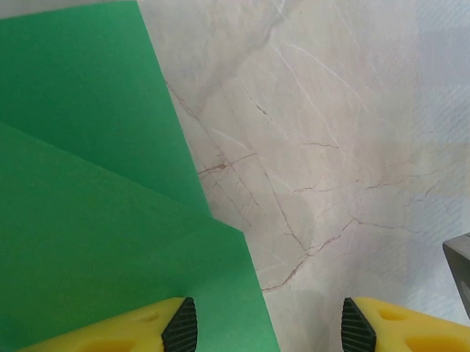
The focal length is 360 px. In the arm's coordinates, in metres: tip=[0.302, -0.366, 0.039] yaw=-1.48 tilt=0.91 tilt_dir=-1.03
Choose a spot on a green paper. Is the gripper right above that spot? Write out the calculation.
Green paper: at (70, 77)
Spot straight below the gripper: (230, 301)
Gap right in the image ≈ -0.039 m
Gap up in the image ≈ 0.059 m
Image right, in the arm's axes = (cos(yaw), sin(yaw)) = (cos(-1.48), sin(-1.48)) = (0.091, -0.996)
Image up, in the arm's axes = (-sin(yaw), cos(yaw)) = (0.996, 0.091)
Move = gap right × image right + gap up × image up = -0.039 × (0.091, -0.996) + 0.059 × (0.996, 0.091) = (0.055, 0.044) m
New position = tip + move = (0.302, -0.366) + (0.055, 0.044) = (0.357, -0.322) m
Length of the move = √(0.055² + 0.044²) = 0.070 m
Lined up (within 0.02 m)? 0.070 ≥ 0.02, so no
